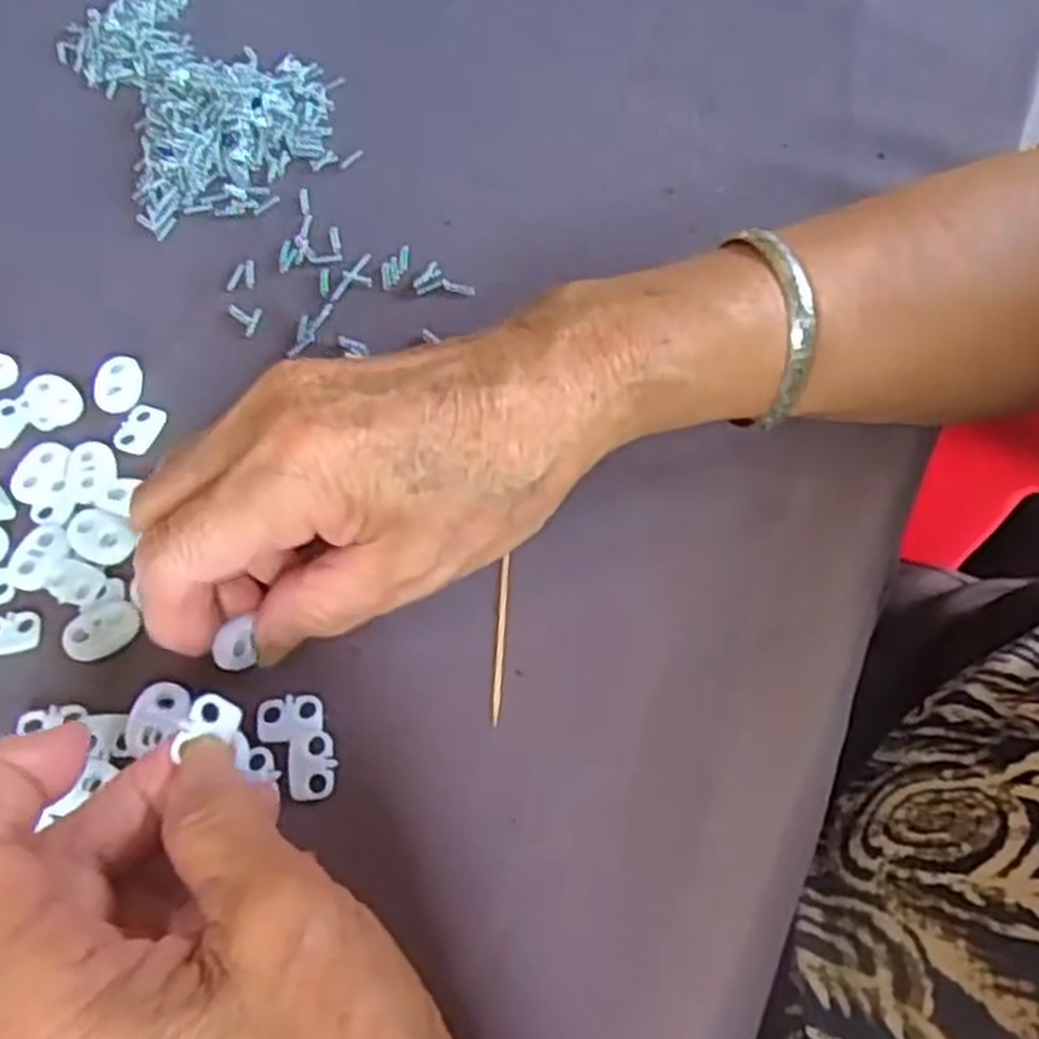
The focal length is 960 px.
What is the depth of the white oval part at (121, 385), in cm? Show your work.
Endpoints: (117, 355), (117, 414)
Actual size ≈ 2.0 cm
Size in pixels = 414 - 355 = 59 px
Depth = focal length × actual size / size in pixels = 960 × 2.0 / 59 = 32.5 cm
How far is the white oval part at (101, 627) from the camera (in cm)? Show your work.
Endpoints: (65, 653), (136, 609)
Actual size ≈ 2.5 cm
Size in pixels = √((136 - 65)² + (653 - 609)²) = 84 px
Depth = focal length × actual size / size in pixels = 960 × 2.5 / 84 = 28.6 cm
